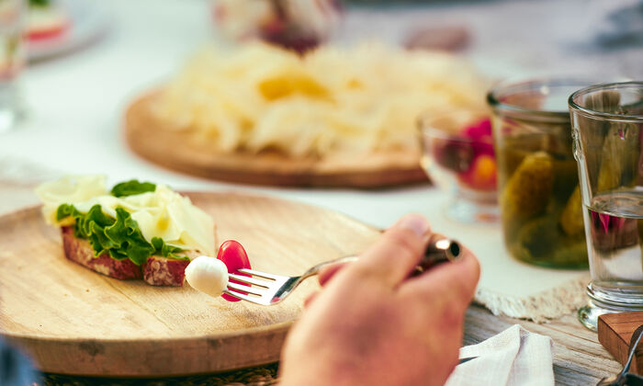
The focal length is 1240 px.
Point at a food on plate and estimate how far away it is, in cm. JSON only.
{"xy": [316, 97], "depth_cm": 114.1}
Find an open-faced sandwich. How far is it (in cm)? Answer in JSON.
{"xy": [128, 227], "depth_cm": 76.4}
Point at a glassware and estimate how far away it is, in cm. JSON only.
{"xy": [538, 173], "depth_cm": 81.2}
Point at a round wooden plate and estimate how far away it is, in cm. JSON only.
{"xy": [262, 164], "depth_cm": 107.5}
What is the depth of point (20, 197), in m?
1.021
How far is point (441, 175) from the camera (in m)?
0.964
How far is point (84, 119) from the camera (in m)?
1.291
